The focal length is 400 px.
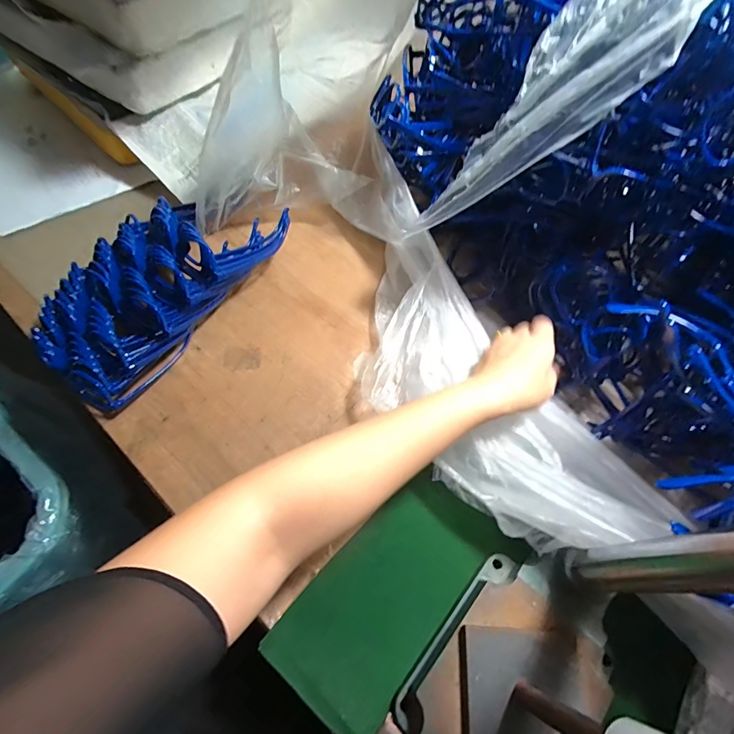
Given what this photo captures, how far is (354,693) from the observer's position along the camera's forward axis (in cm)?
30.4

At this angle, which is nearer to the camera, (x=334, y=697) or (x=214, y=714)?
(x=334, y=697)

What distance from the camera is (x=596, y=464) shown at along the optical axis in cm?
33.8

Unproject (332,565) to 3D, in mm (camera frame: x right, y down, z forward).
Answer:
(-30, 174, 350)

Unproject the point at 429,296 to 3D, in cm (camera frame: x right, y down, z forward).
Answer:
(6.7, -7.6, 42.9)

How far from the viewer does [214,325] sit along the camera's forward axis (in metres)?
0.464

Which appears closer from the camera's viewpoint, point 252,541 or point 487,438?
point 252,541

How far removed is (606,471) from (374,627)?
0.764 ft

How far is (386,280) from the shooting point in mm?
494

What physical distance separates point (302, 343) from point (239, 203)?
0.676 feet

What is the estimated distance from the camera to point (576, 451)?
0.348 m

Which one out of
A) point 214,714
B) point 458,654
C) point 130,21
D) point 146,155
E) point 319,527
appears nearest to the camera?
point 319,527

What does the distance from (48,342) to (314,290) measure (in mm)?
283

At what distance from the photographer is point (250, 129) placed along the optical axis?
17.51 inches

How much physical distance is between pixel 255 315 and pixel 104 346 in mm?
157

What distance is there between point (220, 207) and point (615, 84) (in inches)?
16.45

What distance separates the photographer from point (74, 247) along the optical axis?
571 millimetres

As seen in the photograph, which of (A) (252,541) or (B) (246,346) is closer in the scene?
(A) (252,541)

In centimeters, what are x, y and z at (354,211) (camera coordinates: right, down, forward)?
(-1.6, -20.5, 52.4)

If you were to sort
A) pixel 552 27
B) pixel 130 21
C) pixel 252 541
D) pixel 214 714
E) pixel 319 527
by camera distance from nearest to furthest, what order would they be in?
pixel 252 541
pixel 319 527
pixel 552 27
pixel 214 714
pixel 130 21

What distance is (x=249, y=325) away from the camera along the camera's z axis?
46.7 cm

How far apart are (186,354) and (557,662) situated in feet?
1.422

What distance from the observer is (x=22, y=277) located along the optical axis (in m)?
0.540
